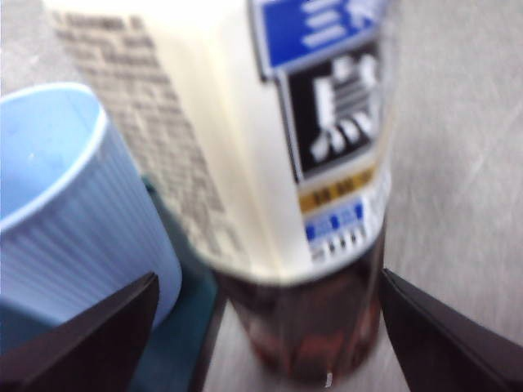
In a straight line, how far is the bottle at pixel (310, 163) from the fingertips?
About 6.0 centimetres.
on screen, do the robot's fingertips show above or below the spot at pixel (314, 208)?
Below.
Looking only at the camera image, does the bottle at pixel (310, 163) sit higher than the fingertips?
Yes.
